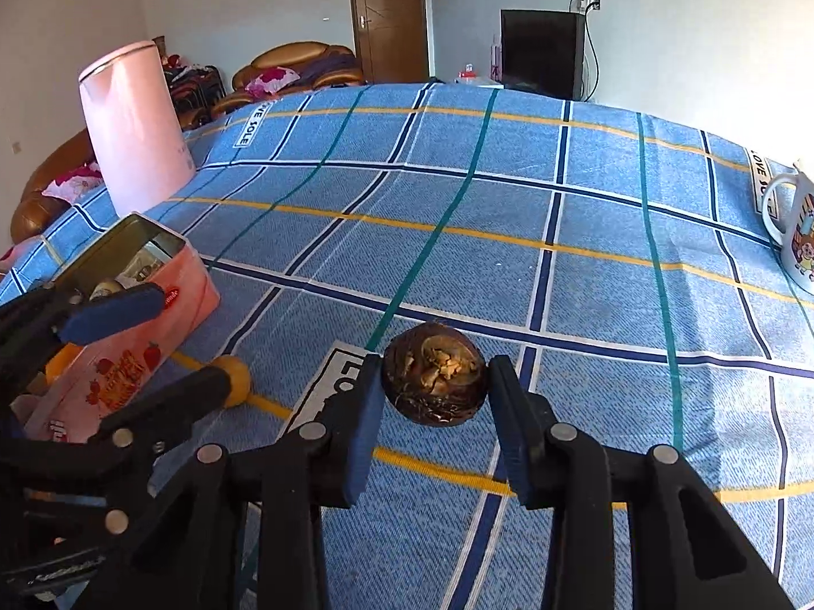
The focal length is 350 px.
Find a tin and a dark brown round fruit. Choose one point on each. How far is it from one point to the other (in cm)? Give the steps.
Tin: at (172, 303), depth ≈ 16.6 cm
Dark brown round fruit: at (433, 374), depth ≈ 10.2 cm
Offset across the image ≈ 15.6 cm
Depth offset = 16.6 - 10.2 = 6.4 cm
Total distance = √(offset across the image² + depth offset²) = √(15.6² + 6.4²) = 16.9 cm
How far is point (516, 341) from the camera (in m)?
0.171
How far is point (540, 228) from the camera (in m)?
0.240
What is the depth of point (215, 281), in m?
0.217
